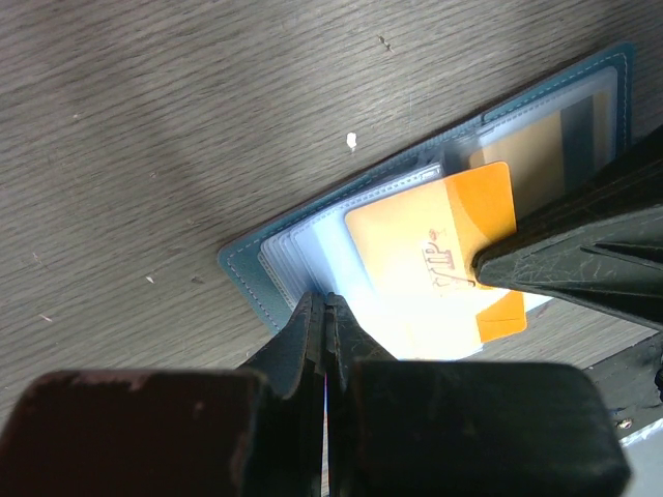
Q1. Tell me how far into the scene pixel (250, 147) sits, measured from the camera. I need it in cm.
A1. ~12.2 cm.

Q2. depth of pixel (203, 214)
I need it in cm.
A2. ~12.8 cm.

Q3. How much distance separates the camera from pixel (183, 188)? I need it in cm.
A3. ~12.2 cm.

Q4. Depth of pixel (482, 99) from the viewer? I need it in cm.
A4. ~13.6 cm.

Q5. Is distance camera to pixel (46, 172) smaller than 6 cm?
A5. No.

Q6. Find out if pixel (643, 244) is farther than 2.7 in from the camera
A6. Yes.

